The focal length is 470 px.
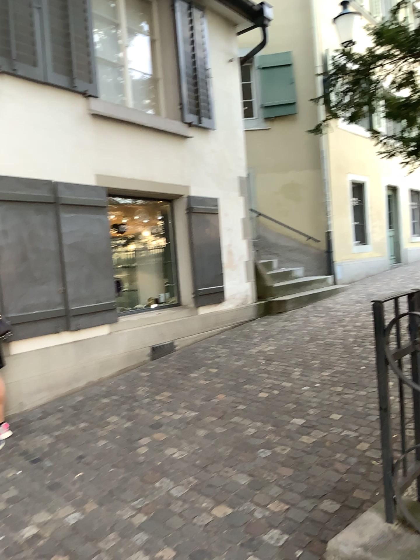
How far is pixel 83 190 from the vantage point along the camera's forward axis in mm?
4684

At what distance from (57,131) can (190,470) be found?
3380 mm

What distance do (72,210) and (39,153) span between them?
597mm

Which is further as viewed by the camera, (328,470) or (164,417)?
(164,417)

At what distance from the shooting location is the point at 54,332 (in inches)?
173

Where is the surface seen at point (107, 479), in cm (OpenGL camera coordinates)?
(-63, -122, -283)

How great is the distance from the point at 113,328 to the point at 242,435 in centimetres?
219

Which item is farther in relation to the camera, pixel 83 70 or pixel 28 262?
pixel 83 70

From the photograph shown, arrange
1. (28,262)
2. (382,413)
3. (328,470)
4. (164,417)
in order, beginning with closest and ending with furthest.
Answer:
(382,413) < (328,470) < (164,417) < (28,262)

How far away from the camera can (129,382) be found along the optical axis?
459 cm

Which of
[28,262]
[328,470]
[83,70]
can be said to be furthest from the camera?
[83,70]

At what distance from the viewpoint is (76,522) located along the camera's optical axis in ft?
7.97

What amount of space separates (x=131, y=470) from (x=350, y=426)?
4.95 feet

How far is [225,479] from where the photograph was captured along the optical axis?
2729mm

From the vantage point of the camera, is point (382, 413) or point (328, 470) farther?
point (328, 470)

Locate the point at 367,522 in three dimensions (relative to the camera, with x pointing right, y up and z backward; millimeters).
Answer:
(564, -880, -1678)

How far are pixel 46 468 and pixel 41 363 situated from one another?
1385mm

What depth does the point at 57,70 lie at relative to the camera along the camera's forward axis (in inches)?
177

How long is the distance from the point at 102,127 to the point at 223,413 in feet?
10.5

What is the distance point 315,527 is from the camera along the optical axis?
7.28 ft

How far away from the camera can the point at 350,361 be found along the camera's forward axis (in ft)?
15.1

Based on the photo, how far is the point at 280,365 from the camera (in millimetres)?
4684

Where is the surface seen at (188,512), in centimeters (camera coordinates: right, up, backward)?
(-12, -122, -244)
